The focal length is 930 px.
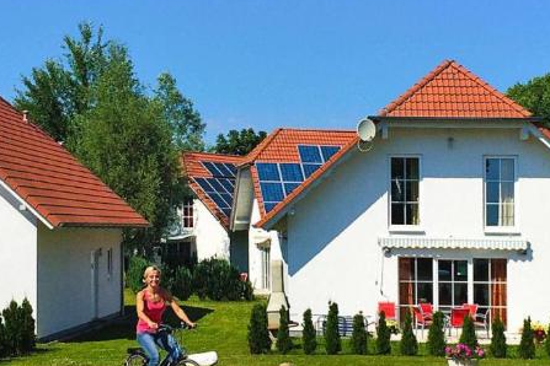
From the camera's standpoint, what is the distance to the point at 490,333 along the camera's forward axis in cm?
2347

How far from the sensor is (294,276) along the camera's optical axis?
23948mm

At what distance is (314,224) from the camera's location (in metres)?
23.8

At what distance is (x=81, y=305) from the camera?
2598cm

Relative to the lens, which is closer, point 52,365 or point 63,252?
point 52,365

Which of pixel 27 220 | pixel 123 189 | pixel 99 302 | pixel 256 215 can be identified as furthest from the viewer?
pixel 123 189

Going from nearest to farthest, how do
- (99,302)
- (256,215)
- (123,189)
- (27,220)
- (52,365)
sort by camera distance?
(52,365) → (27,220) → (99,302) → (256,215) → (123,189)

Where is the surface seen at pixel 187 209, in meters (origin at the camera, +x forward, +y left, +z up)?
(54.54, 5.08, -1.57)

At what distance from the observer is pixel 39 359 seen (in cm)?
1944

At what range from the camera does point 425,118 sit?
23.1 m

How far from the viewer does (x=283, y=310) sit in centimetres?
2030

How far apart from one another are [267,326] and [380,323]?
276 centimetres

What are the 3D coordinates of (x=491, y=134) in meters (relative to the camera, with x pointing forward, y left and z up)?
(23.63, -5.56, 1.25)

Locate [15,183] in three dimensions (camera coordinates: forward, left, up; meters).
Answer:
(22.13, 6.07, -0.03)

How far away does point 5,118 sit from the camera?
1105 inches

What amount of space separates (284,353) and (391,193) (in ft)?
18.7

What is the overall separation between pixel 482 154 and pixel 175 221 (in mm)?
27564

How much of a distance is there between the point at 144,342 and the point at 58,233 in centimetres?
1258

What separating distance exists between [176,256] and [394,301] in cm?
3258

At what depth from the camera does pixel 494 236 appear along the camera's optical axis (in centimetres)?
2353

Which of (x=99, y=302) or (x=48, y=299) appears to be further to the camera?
(x=99, y=302)

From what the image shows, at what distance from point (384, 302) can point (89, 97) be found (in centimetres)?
3614

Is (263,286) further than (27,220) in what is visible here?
Yes
